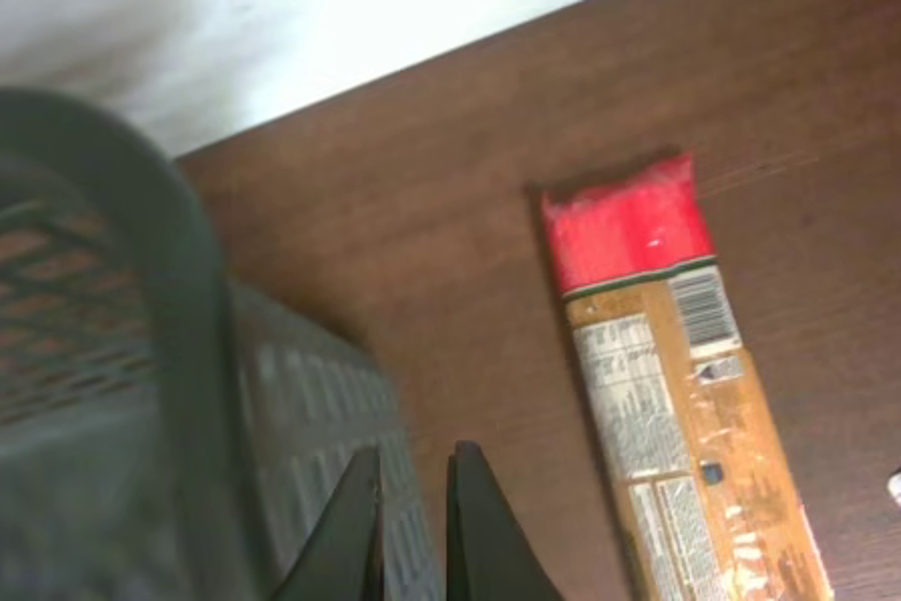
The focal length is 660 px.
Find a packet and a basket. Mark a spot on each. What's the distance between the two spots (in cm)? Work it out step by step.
Packet: pixel (721, 547), depth: about 31.5 cm
Basket: pixel (81, 423), depth: about 41.3 cm
Gap across the image: about 36.5 cm
Depth gap = 41.3 - 31.5 = 9.8 cm
Distance = sqrt(gap across the image^2 + depth gap^2) = sqrt(36.5^2 + 9.8^2) = 37.8 cm
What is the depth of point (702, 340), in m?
0.34
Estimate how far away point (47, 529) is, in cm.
40.6
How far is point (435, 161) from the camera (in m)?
0.42
